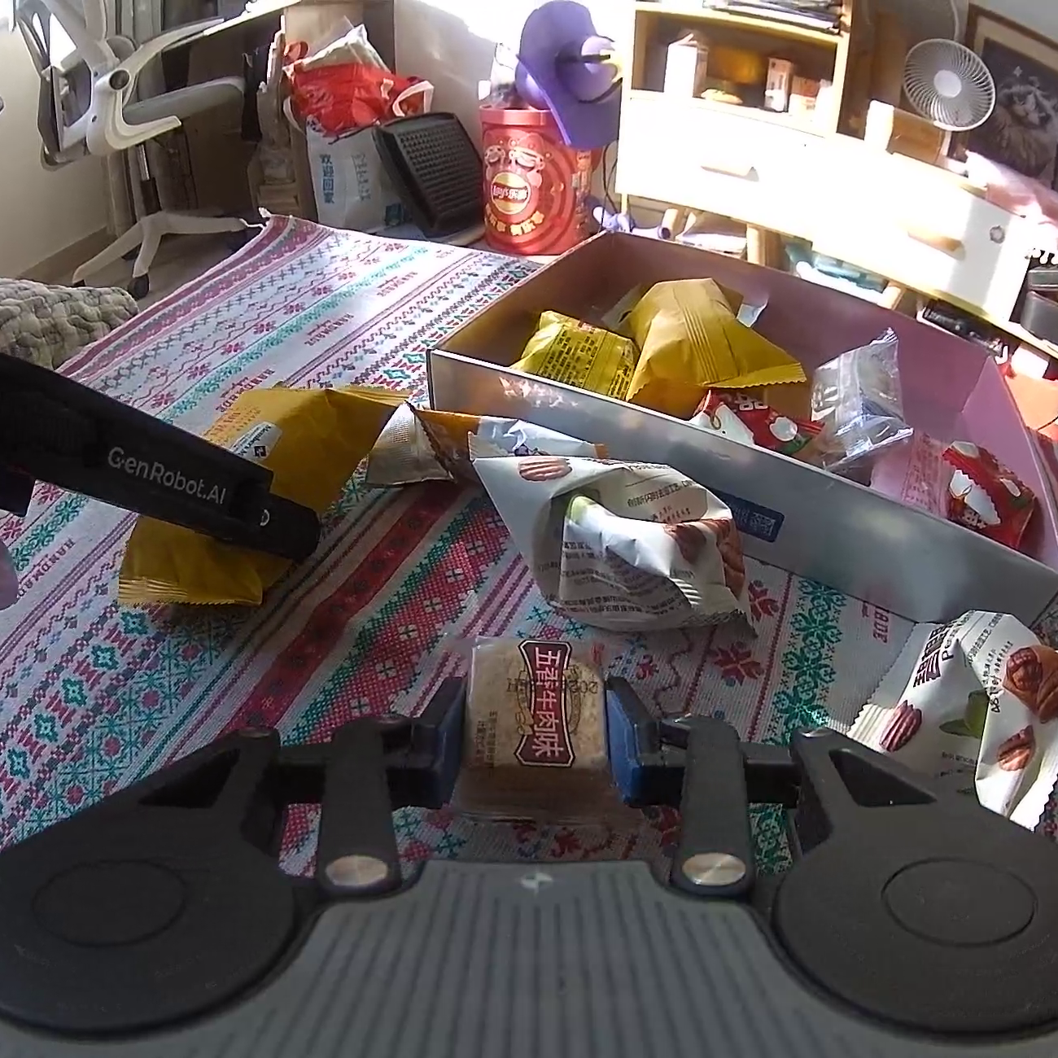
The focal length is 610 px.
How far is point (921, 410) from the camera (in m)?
0.291
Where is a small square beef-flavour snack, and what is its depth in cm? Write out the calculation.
Position in the image: (539, 700)
Endpoints: (541, 640), (541, 821)
Size in the image = 821 - 640 = 181 px
Real size ~ 3.9 cm
Distance = focal length * real size / size in the image = 610 * 3.9 / 181 = 13.1 cm
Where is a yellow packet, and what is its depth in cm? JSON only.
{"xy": [295, 423], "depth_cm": 19.3}
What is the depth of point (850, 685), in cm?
17.3
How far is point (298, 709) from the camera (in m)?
0.169
